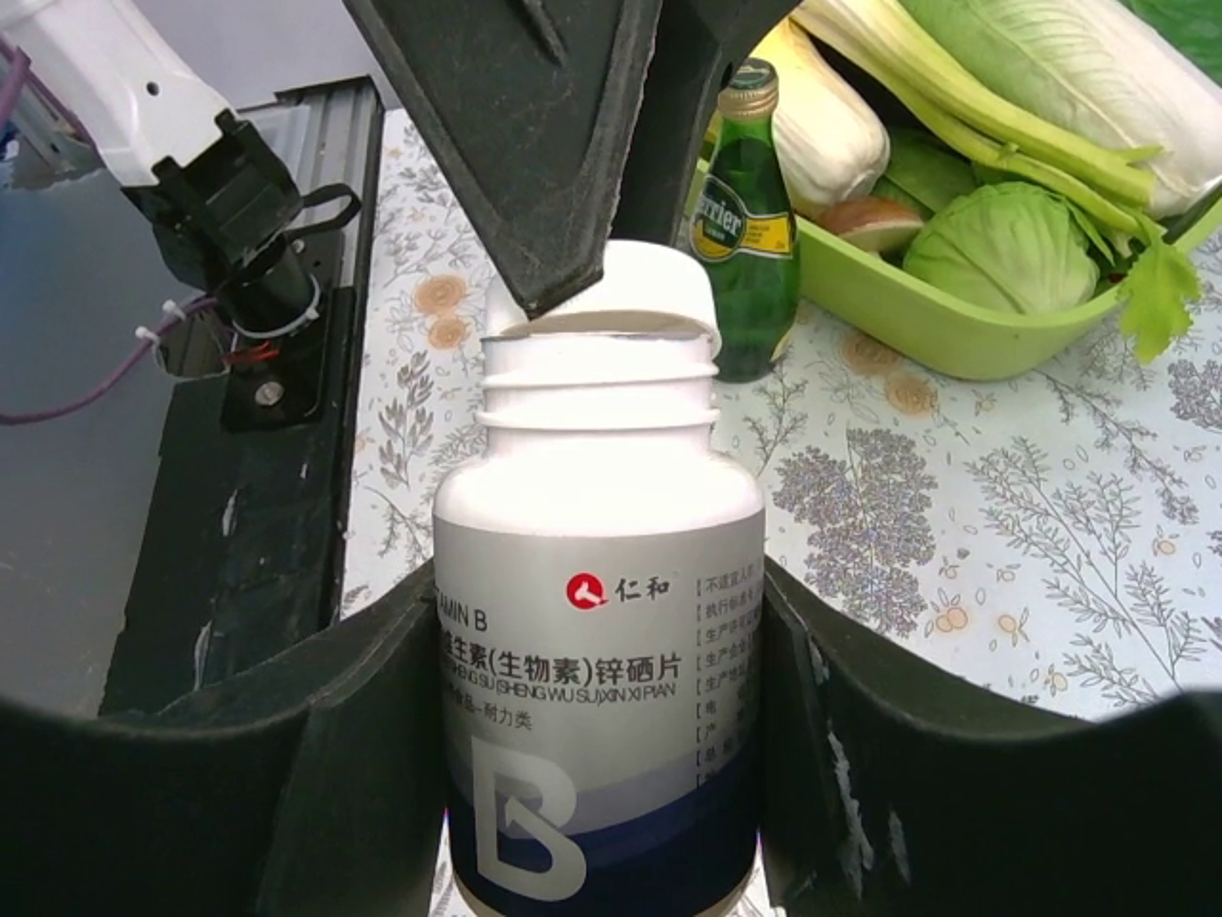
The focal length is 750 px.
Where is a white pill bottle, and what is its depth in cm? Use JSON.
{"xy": [600, 539], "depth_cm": 9.2}
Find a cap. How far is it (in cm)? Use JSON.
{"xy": [753, 94], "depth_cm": 32.9}
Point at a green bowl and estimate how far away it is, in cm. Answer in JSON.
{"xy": [961, 339], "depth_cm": 40.4}
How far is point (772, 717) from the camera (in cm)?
11.4
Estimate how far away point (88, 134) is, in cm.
40.1
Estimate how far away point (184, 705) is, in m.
0.074
